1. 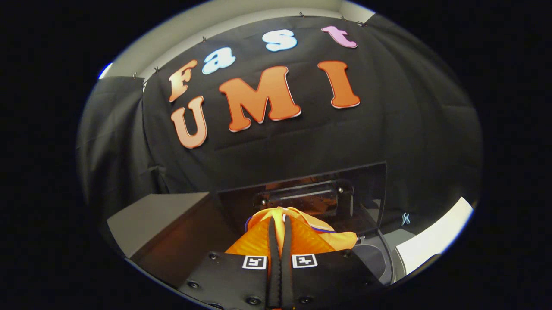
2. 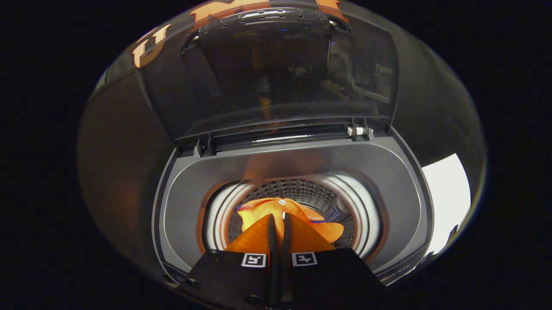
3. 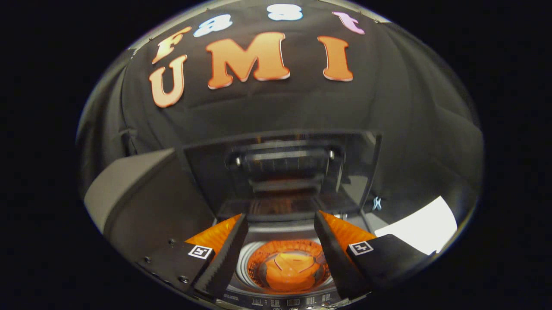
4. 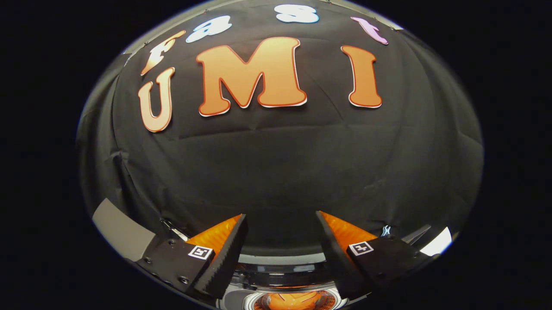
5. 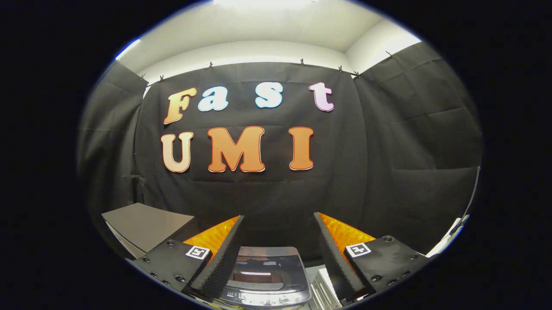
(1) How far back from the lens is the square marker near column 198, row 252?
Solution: 0.060 m
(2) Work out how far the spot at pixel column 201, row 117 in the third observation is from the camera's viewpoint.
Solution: 0.614 m
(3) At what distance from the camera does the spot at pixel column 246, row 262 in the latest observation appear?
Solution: 0.424 m
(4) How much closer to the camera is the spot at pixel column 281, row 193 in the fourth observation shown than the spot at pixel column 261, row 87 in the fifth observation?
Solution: 0.358 m
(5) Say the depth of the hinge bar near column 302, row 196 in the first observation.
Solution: 0.271 m
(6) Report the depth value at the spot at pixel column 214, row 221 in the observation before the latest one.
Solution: 0.711 m
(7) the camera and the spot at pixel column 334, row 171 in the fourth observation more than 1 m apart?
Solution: nope
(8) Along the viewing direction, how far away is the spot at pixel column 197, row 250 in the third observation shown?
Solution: 0.062 m
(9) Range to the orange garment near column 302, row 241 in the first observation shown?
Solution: 0.089 m
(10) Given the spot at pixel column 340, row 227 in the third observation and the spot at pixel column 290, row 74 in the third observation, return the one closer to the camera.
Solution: the spot at pixel column 340, row 227 in the third observation
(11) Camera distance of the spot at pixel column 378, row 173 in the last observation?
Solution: 0.886 m
